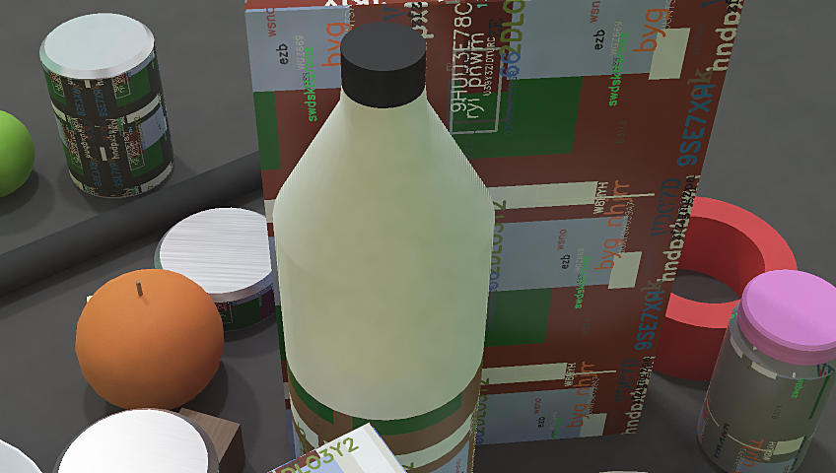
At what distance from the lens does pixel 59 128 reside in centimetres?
76.9

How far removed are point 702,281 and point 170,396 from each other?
352 millimetres

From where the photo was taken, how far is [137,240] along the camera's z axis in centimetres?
76.7

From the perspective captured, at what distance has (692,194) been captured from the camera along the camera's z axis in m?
0.53

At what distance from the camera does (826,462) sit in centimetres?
64.6

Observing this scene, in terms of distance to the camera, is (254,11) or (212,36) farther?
(212,36)

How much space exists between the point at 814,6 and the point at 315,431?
697 millimetres

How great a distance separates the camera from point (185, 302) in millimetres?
631

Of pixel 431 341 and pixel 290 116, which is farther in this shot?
pixel 290 116

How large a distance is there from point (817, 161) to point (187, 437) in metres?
0.54

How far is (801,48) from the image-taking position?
0.95 meters

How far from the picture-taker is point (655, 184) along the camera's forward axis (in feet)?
1.71

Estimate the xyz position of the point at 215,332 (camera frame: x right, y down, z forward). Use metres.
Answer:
(-0.115, 0.054, 0.641)

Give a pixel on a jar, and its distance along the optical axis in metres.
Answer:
[771,374], 0.570 metres

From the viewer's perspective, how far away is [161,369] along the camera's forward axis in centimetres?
61.6

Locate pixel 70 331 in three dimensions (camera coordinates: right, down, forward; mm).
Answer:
(-217, 59, 707)

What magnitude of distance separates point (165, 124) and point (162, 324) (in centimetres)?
21.5

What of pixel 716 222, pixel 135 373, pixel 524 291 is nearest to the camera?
pixel 524 291

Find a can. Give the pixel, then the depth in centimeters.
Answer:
[224,262], 70.4 centimeters
